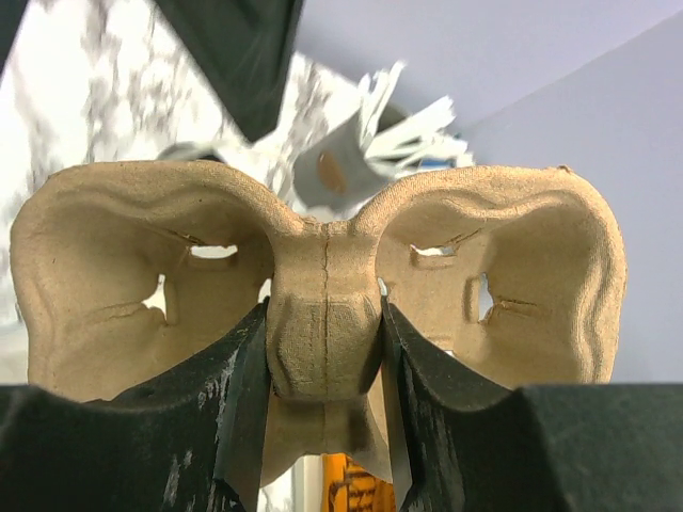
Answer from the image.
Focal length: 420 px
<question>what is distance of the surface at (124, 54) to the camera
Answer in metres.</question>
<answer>0.495 m.</answer>
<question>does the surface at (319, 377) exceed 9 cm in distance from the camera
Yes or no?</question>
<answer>Yes.</answer>
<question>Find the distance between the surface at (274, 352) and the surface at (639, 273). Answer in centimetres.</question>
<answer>59.8 cm.</answer>
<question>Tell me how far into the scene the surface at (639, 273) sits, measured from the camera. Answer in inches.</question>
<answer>21.8 in.</answer>
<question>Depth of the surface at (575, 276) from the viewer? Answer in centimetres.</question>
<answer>14.7 cm.</answer>
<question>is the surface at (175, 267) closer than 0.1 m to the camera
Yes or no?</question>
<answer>No.</answer>
